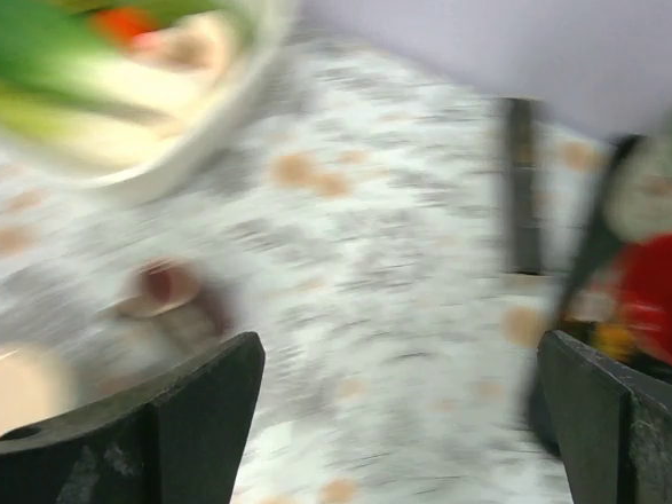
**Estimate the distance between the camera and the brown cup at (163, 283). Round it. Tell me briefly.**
Close to 34 centimetres.

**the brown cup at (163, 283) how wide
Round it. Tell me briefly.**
The brown cup at (163, 283): about 4 centimetres.

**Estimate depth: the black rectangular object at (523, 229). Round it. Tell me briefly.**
43 centimetres from the camera.

